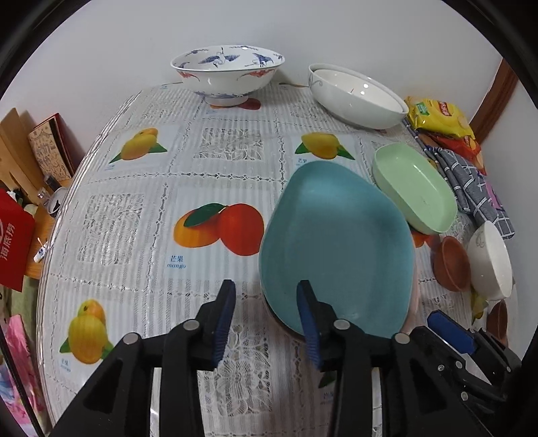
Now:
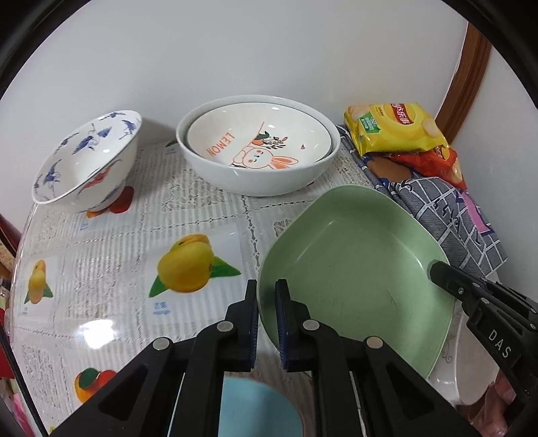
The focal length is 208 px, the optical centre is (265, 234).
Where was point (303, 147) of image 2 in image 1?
hidden
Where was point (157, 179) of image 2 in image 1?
[279, 99]
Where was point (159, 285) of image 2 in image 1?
[303, 148]
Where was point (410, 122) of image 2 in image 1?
[449, 115]
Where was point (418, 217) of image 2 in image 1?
[452, 168]
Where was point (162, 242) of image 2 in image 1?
[296, 131]
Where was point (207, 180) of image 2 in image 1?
[331, 104]
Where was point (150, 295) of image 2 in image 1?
[296, 152]
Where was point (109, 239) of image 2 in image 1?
[245, 121]
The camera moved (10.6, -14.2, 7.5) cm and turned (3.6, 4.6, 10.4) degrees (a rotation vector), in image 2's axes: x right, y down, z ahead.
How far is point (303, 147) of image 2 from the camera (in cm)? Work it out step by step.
Same point in image 1: hidden, so can't triangulate
Depth by eye ≈ 27.3 cm
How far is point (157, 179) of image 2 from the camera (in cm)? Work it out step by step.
Same point in image 1: (279, 99)
Lens distortion: too large to triangulate
Depth by eye ≈ 25.1 cm
